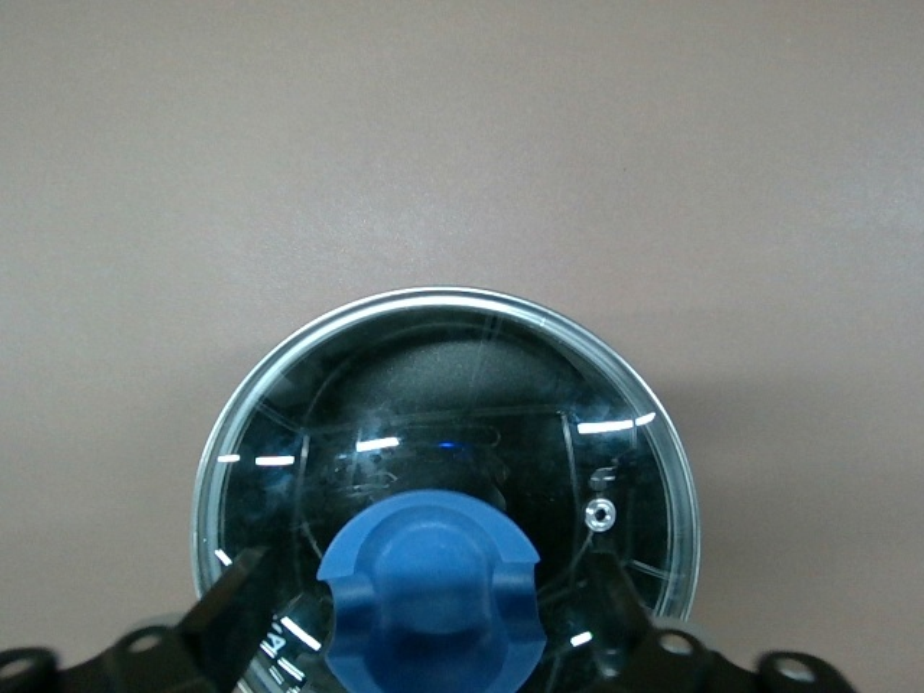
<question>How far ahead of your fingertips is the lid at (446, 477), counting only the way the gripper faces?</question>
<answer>1.7 inches.</answer>
